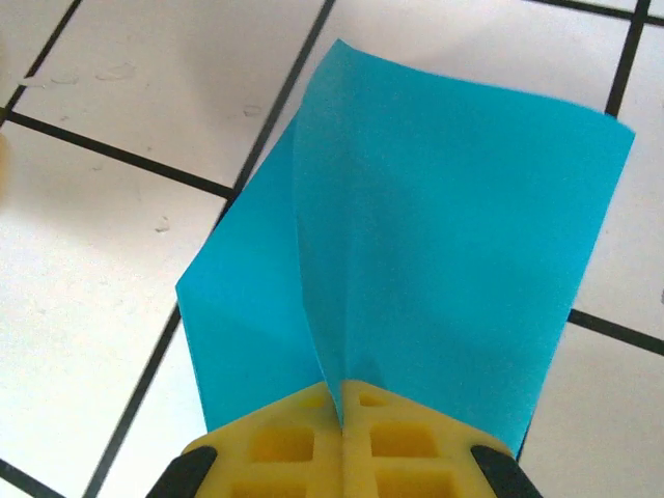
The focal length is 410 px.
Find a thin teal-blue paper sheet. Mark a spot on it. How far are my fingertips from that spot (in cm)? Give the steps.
Where the fingertips would meet: pixel (340, 404), depth ≈ 9.3 cm
Thin teal-blue paper sheet: pixel (402, 251), depth ≈ 11.6 cm
Forward = object depth - fingertip depth = 11.6 - 9.3 = 2.3 cm
Right of the fingertips ≈ 1.8 cm
Down from the fingertips ≈ -3.5 cm
Total distance = √(forward² + right² + down²) = √(2.3² + 1.8² + (-3.5)²) = 4.6 cm
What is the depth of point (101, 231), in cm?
13.4
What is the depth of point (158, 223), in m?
0.132
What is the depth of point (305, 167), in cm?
12.6
